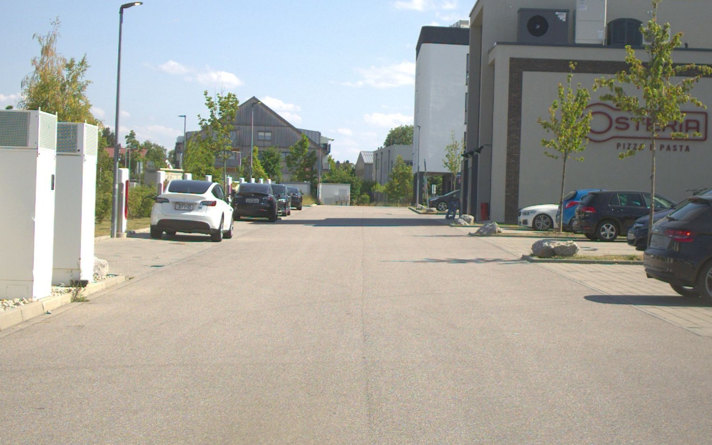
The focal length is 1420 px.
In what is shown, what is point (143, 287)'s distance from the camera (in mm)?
20708

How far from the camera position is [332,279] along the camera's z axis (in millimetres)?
22557

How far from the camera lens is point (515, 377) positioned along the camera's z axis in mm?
11228

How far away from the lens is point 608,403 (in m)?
10.1

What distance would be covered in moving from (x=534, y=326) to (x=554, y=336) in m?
0.97

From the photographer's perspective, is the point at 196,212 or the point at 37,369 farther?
the point at 196,212

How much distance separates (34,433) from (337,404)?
84.1 inches

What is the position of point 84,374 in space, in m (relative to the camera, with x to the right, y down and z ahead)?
(-2.18, 1.21, 11.38)

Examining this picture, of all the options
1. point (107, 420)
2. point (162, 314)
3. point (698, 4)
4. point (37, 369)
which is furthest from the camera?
point (698, 4)

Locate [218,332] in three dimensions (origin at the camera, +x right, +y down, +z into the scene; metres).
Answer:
(-1.42, 1.12, 14.56)

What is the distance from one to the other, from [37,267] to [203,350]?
14.8ft

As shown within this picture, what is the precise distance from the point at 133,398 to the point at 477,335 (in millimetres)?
4766

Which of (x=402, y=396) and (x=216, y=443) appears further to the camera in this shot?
(x=402, y=396)

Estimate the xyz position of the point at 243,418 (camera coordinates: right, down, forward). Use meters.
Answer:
(-0.73, 1.27, 9.27)

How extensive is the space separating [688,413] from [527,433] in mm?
1440

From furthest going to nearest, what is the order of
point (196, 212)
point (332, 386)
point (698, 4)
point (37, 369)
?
point (698, 4)
point (196, 212)
point (37, 369)
point (332, 386)

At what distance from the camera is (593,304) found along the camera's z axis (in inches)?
694

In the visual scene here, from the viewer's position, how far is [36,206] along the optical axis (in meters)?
16.7

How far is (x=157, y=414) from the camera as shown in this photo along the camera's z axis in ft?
30.8

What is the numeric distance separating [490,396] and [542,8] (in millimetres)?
48826

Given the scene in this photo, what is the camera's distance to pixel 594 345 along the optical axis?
1317 centimetres

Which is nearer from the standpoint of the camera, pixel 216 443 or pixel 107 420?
pixel 216 443

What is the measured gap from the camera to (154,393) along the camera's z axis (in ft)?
34.0
